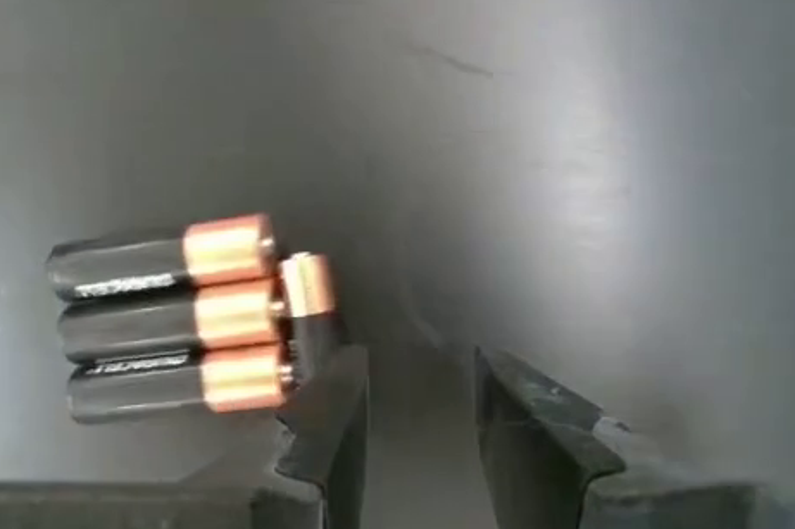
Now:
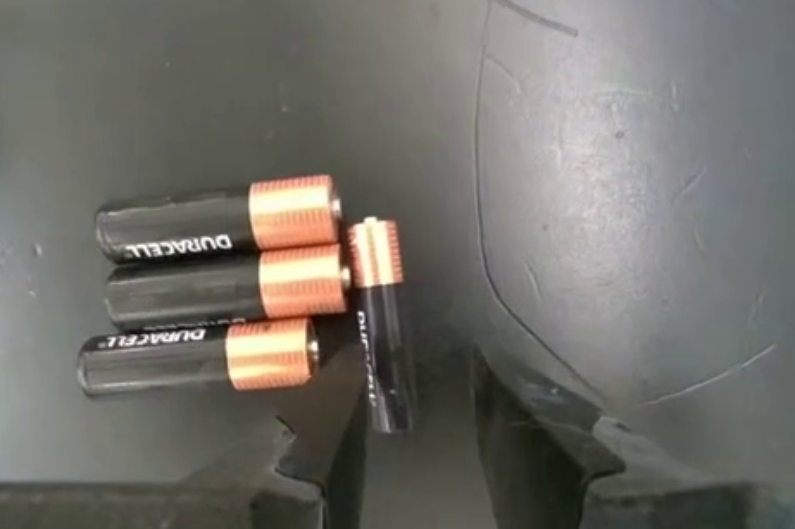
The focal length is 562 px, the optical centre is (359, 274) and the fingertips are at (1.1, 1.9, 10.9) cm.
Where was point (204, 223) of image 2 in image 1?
[146, 263]
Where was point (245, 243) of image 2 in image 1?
[184, 281]
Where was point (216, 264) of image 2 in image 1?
[159, 300]
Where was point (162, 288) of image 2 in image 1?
[111, 324]
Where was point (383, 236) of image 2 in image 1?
[312, 270]
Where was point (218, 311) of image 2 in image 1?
[166, 342]
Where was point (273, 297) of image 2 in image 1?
[211, 329]
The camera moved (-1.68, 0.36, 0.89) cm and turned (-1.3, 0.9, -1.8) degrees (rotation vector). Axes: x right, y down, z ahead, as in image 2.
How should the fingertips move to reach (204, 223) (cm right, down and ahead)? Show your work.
Same point in image 1: (146, 263)
Lens distortion: small
With the camera's turn undone = (146, 263) rotated by (1.3, -0.9, 1.8) degrees = (136, 243)
Disparity in x = 136 - 204 = -68 px
Pixels from centre = 136 - 359 = -223 px
Depth = (focal length · move right - pixels from centre · move ahead) / disparity = (562 · (-1.68) - (-223) · 0.89) / (-68) = (-944.16 - (-198.47)) / (-68) = -745.69 / (-68) = 11.0 cm
Right of the camera = (x - centre x) · depth / focal length = (204 - 359) · 11.0 / 562 = -3.0 cm
Down from the camera = (y - centre y) · depth / focal length = (223 - 274) · 11.0 / 562 = -1.0 cm
From the fingertips = (right, down, depth) - fingertips = (-3.0, -1.0, 11.0) - (1.1, 1.9, 10.9) = (-4.1, -2.9, 0.1) cm
Between the fingers? no
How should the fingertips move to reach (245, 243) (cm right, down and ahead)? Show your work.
Same point in image 1: (184, 281)
Lens distortion: small
With the camera's turn undone = (184, 281) rotated by (1.3, -0.9, 1.8) degrees = (174, 263)
Disparity in x = 174 - 245 = -71 px
Pixels from centre = 174 - 359 = -185 px
Depth = (focal length · move right - pixels from centre · move ahead) / disparity = (562 · (-1.68) - (-185) · 0.89) / (-71) = (-944.16 - (-164.65)) / (-71) = -779.51 / (-71) = 11.0 cm
Right of the camera = (x - centre x) · depth / focal length = (245 - 359) · 11.0 / 562 = -2.2 cm
Down from the camera = (y - centre y) · depth / focal length = (243 - 274) · 11.0 / 562 = -0.6 cm
From the fingertips = (right, down, depth) - fingertips = (-2.2, -0.6, 11.0) - (1.1, 1.9, 10.9) = (-3.3, -2.5, 0.1) cm
Between the fingers? no
